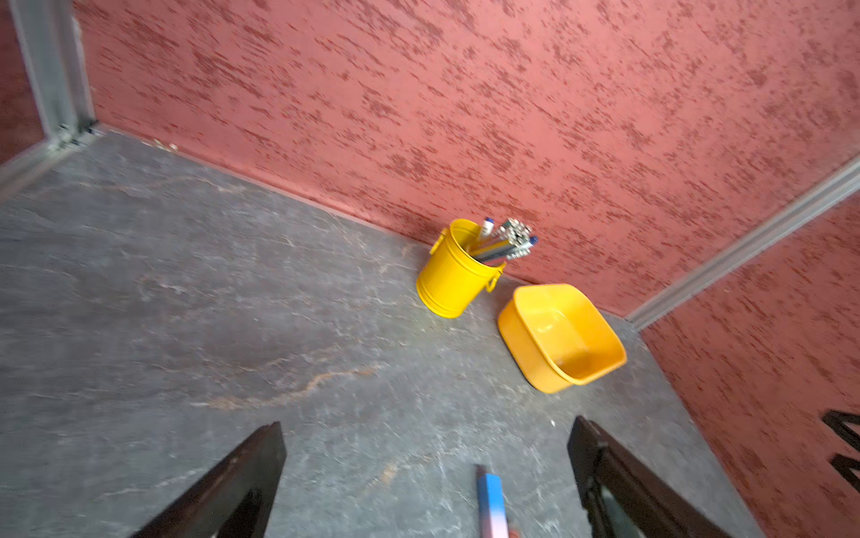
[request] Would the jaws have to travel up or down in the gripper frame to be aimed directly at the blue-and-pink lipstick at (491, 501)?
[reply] down
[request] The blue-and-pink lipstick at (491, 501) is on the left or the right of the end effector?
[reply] right
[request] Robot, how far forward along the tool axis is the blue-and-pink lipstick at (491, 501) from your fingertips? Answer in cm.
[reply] 11.4 cm
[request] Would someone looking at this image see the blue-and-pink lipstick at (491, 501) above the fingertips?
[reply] no
